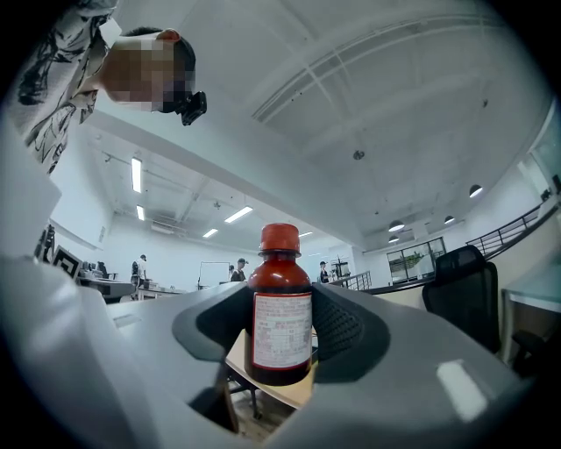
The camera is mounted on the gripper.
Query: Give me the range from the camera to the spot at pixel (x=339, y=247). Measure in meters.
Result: 5.544 m, roughly.
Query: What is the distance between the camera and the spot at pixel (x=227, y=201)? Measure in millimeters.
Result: The spot at pixel (x=227, y=201) sits about 4171 mm away.
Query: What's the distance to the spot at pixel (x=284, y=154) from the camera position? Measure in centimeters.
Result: Its depth is about 227.7 cm.
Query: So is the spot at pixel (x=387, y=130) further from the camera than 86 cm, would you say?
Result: yes
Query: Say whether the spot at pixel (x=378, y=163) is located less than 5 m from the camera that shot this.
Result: yes
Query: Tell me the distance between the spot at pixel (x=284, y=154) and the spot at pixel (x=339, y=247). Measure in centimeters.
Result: Roughly 481.5 cm in a straight line.
